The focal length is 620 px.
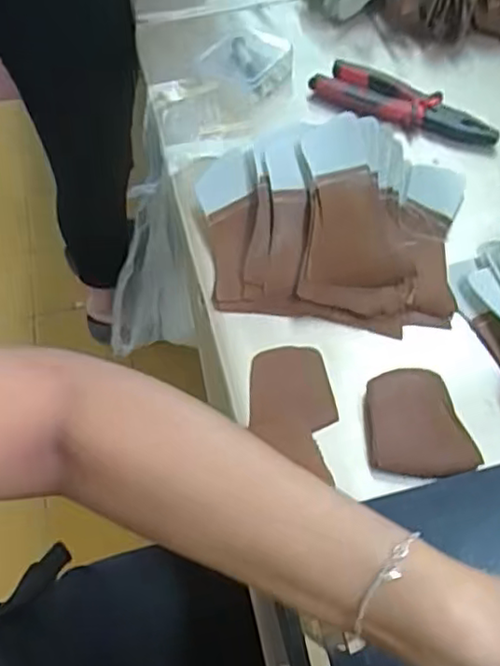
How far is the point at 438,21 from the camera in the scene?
65.4 cm

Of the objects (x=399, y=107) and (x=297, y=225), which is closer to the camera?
(x=297, y=225)

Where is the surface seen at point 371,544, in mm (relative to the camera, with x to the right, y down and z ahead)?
(46, 80, 226)

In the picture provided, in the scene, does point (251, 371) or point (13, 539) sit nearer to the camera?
point (251, 371)

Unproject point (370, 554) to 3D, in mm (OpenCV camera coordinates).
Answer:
(45, 83, 224)

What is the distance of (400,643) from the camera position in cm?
21.7

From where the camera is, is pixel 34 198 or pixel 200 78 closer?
pixel 200 78

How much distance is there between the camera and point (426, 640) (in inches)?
8.13

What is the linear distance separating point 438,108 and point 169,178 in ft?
0.837

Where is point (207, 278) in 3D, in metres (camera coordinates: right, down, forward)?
(-0.033, -0.042, 0.512)

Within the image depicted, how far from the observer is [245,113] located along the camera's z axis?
0.643 metres

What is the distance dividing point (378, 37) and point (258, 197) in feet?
0.943

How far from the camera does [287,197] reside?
1.637ft

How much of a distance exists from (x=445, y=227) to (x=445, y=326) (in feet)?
0.308

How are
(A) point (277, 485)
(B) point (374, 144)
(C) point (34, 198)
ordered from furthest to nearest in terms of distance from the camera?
1. (C) point (34, 198)
2. (B) point (374, 144)
3. (A) point (277, 485)

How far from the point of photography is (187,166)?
0.588 m

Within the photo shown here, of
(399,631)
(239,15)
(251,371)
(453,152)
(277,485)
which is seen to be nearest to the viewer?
(399,631)

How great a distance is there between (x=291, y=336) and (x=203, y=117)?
0.268 m

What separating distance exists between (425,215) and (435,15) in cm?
26.0

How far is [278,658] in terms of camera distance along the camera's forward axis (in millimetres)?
348

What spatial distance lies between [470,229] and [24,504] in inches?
20.27

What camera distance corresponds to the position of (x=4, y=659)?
1.346 feet

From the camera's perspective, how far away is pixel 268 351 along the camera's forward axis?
469mm
